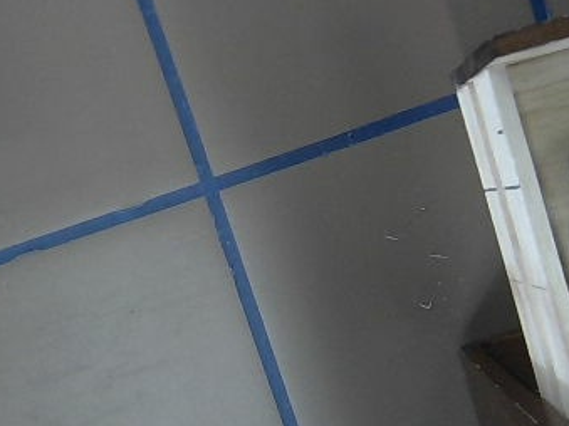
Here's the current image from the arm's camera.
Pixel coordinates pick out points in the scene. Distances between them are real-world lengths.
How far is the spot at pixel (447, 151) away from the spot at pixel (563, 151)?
roughly 5.1 in

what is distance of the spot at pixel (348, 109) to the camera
Depth: 20.7 in.

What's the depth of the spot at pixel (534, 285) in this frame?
That's 16.5 in.

